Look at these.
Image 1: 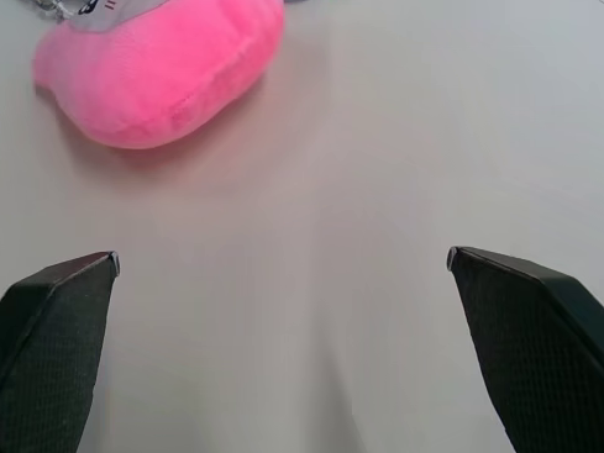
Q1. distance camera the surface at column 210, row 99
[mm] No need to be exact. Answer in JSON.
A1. {"answer_mm": 178}

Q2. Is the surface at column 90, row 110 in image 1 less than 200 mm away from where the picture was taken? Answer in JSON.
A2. {"answer": true}

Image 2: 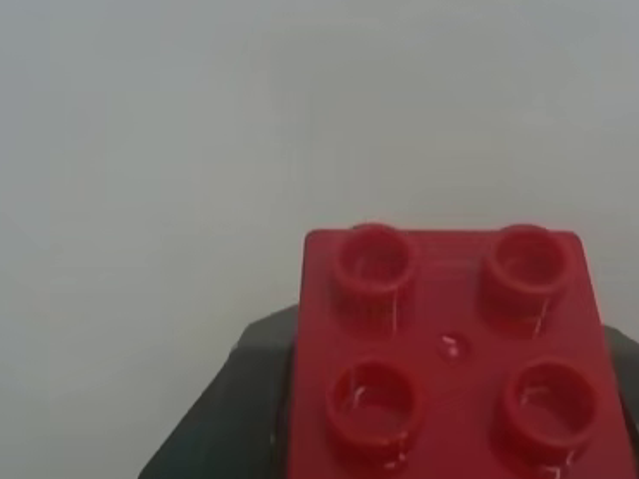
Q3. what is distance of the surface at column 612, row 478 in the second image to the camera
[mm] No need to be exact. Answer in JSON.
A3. {"answer_mm": 58}

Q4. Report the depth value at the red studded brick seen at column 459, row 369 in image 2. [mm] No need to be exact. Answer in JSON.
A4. {"answer_mm": 67}

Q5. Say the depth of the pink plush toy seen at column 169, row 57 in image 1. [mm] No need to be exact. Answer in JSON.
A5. {"answer_mm": 168}

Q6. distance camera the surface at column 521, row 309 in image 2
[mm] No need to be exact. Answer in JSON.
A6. {"answer_mm": 68}

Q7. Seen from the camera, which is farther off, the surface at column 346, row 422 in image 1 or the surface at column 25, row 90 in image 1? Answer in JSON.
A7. {"answer": "surface at column 25, row 90 in image 1"}

